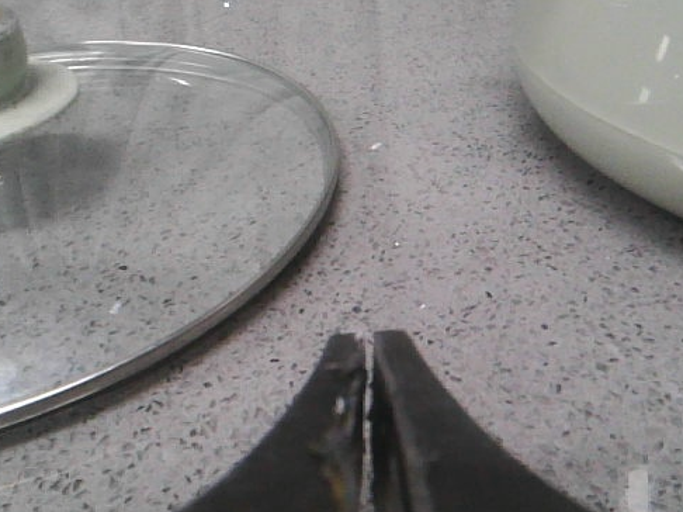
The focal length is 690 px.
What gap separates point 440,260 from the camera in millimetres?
214

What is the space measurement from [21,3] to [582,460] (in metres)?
0.436

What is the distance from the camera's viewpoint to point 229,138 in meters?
0.284

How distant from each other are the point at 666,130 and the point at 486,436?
13.5 cm

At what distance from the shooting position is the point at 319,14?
40.3 centimetres

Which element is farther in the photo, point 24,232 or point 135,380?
point 24,232

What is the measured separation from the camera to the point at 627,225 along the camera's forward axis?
22.3 cm

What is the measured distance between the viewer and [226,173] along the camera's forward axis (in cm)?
26.2

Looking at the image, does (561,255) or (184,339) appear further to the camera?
(561,255)

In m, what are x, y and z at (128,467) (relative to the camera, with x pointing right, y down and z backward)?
(-0.048, 0.047, -0.162)

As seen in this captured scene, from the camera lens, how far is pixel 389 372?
0.097 meters

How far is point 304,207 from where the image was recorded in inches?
9.52

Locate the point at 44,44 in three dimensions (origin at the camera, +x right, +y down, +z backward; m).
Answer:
(-0.163, -0.116, -0.382)

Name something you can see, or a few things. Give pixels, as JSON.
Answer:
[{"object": "glass lid", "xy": [110, 204]}]

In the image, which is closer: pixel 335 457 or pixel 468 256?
pixel 335 457

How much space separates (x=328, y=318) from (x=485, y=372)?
0.152 ft

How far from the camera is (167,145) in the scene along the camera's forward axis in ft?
0.927

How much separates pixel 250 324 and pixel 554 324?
8.4 cm
